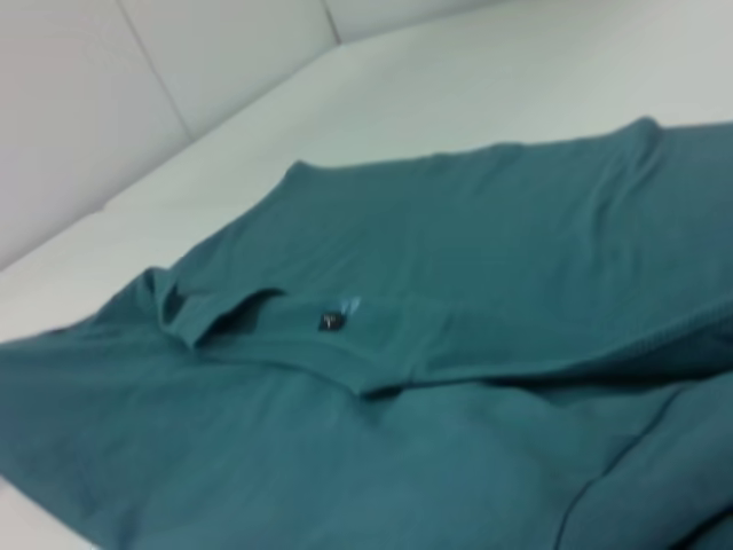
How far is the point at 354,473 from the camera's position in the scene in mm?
320

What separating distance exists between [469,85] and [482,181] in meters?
0.30

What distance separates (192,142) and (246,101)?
129 millimetres

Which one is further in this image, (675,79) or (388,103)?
(388,103)

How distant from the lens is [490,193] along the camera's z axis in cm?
51.3

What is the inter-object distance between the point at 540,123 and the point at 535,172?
0.12 metres

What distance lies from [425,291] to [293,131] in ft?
1.79

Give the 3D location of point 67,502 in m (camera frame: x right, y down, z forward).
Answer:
(-0.168, 0.123, 0.384)

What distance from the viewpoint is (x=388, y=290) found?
1.459ft

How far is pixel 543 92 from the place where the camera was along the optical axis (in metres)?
0.68

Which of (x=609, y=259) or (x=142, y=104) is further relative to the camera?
(x=142, y=104)

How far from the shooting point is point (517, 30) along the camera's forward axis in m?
0.93

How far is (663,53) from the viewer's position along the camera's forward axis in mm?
646

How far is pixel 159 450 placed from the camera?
39.3cm

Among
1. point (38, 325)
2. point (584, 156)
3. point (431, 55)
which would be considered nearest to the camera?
point (584, 156)

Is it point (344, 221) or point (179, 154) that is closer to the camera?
point (344, 221)

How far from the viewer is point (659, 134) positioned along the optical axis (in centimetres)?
49.5

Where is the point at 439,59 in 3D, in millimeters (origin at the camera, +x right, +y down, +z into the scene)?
(89, -298, 949)

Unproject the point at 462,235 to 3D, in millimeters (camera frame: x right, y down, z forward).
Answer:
(60, -29, 473)

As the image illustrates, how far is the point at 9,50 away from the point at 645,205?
2.642ft

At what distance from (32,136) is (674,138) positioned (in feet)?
2.56

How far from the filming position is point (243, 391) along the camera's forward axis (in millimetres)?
409

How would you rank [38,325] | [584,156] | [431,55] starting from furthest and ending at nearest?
1. [431,55]
2. [38,325]
3. [584,156]
